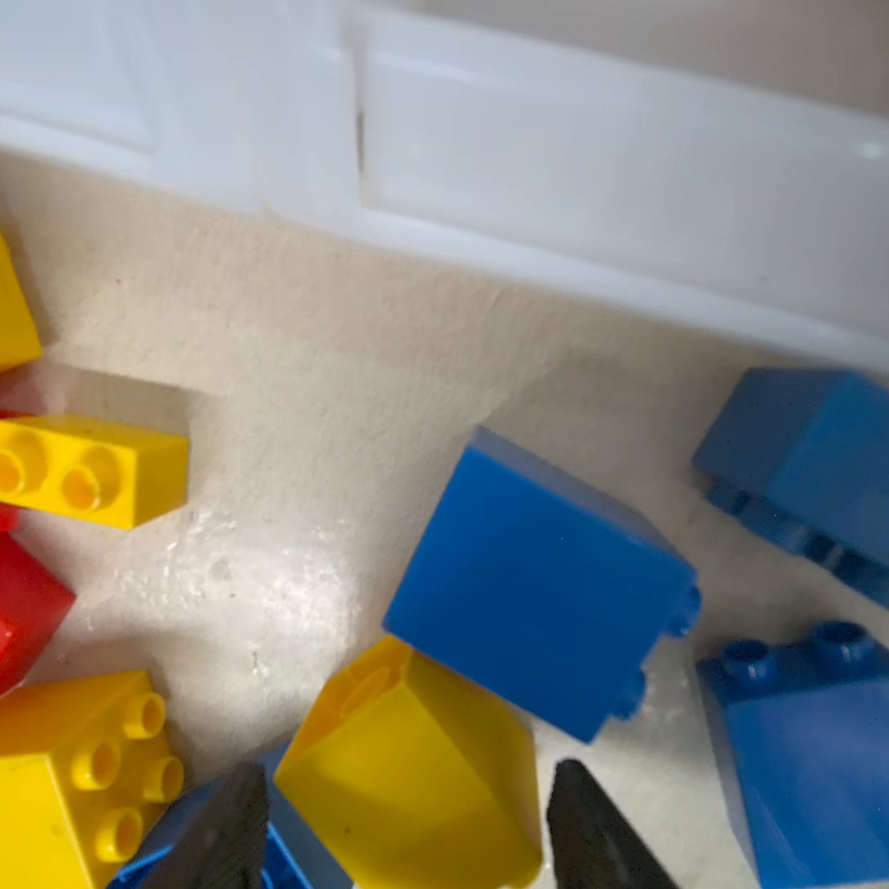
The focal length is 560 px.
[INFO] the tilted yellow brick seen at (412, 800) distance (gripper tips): 0.6 centimetres
